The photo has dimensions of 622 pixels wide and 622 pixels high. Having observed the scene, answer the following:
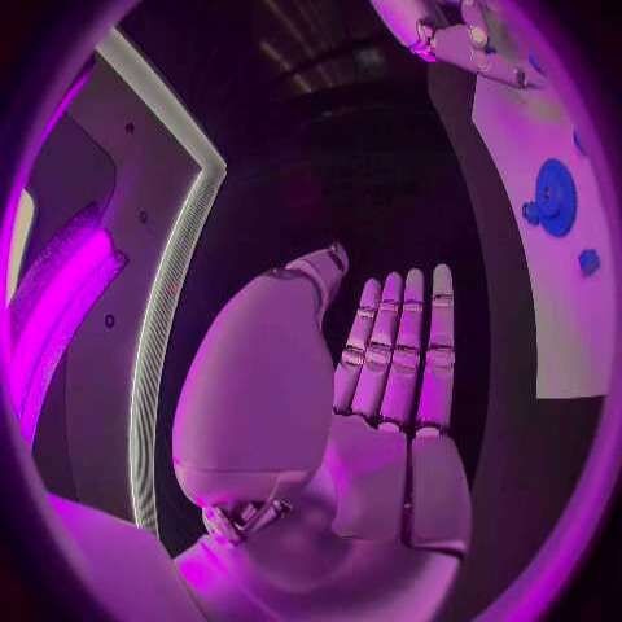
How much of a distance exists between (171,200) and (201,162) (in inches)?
15.60

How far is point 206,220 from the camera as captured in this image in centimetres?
125.0

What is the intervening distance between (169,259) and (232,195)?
636 mm

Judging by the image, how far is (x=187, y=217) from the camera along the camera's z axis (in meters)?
1.146

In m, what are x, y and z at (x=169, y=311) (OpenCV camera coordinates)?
(-1.097, 0.002, 1.079)

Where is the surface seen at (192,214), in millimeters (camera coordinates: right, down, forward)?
(-1001, -643, 1178)

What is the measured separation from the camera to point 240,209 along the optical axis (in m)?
1.043

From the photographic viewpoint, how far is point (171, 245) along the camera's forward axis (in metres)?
1.070

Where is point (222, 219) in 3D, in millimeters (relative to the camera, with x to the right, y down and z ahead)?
(-662, -535, 1121)

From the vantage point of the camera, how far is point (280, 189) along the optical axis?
909 mm

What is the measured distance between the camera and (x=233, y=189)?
46.17 inches

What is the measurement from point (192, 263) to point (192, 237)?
19.2 cm

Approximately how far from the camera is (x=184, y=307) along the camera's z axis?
1.068 m

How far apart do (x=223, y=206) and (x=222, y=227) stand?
20.0 centimetres

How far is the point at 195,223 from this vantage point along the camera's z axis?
47.35 inches

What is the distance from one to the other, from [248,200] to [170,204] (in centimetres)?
71.2

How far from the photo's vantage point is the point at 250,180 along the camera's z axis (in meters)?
1.091

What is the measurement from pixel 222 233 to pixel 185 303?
47.9 cm
